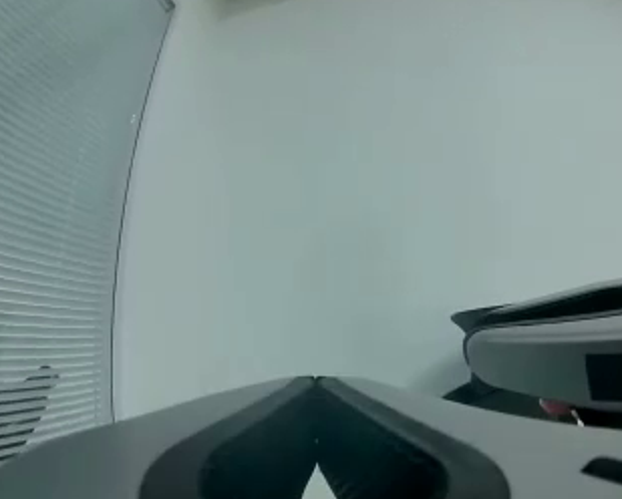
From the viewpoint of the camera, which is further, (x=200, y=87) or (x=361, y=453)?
(x=200, y=87)

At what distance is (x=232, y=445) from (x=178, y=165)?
116.3 cm

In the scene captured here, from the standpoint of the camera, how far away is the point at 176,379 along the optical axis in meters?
0.93

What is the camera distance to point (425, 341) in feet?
2.84

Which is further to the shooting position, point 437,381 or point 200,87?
point 200,87

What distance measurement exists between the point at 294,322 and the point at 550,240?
87.7cm

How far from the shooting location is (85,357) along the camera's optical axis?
67.9 cm

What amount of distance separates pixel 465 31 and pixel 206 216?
51.25 inches

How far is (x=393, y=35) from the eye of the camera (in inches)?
42.26

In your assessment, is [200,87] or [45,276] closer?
[45,276]

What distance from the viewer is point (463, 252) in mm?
883

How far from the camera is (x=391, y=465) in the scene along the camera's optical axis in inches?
2.76

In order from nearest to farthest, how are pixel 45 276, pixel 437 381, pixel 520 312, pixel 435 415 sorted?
pixel 435 415
pixel 520 312
pixel 45 276
pixel 437 381

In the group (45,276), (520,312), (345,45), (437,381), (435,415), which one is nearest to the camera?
(435,415)

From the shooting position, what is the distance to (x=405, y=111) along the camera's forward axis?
1.00 m

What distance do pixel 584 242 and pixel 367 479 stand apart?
3.730 ft

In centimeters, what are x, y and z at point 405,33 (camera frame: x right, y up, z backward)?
(39.3, 91.0, -106.2)

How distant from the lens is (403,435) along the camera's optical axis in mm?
68

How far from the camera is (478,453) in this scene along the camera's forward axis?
57 millimetres

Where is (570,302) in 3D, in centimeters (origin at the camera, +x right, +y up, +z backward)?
(9.9, -2.2, -9.4)

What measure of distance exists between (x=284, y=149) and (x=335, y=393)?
1.08 meters

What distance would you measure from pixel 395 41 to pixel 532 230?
91.8 centimetres

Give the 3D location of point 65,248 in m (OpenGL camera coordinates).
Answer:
(-0.614, -0.006, -0.651)
